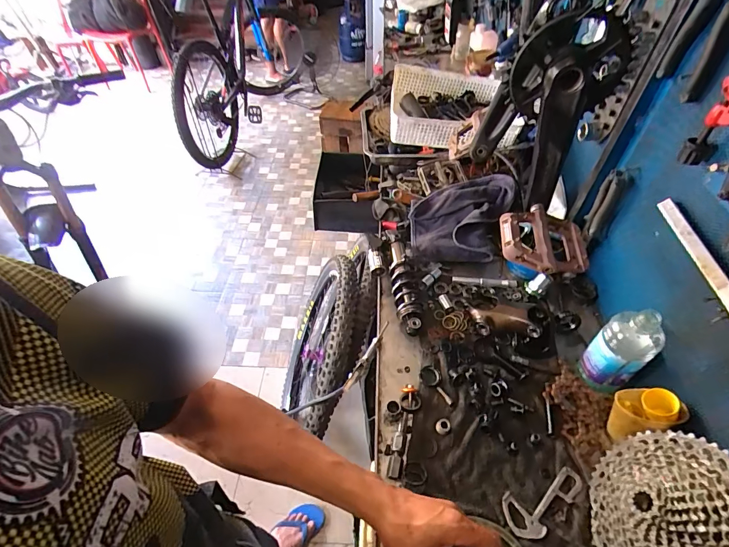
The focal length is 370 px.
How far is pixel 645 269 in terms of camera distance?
60.7 centimetres

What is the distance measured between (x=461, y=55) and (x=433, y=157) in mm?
930

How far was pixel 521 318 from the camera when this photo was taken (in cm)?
66.6

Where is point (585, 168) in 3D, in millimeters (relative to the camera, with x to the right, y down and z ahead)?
(447, -213, 758)

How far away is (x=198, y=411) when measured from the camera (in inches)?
15.62

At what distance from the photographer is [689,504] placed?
0.409 m

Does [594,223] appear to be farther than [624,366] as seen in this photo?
Yes

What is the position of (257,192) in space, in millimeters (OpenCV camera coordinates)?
(-680, -519, 2388)

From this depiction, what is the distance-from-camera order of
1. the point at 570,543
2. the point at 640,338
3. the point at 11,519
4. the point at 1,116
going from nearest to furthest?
the point at 11,519 → the point at 570,543 → the point at 640,338 → the point at 1,116

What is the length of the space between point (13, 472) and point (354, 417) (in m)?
1.256

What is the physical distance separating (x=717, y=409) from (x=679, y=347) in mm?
87

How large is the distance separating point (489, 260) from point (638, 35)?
17.28 inches

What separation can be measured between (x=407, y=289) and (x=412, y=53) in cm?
141.0

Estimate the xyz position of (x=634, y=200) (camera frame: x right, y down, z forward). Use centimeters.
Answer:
(44.8, -12.1, 62.1)

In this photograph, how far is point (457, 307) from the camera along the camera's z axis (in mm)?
733

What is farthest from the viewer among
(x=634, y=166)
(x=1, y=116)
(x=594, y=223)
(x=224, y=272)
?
(x=224, y=272)

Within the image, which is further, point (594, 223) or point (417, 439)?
point (594, 223)

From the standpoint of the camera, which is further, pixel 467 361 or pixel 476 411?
pixel 467 361

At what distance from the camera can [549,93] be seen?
0.416m

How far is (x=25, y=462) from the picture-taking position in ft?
0.627

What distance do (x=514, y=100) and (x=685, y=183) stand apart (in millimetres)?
285

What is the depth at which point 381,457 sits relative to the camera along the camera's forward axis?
559 millimetres

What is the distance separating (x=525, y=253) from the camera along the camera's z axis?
47.3 cm
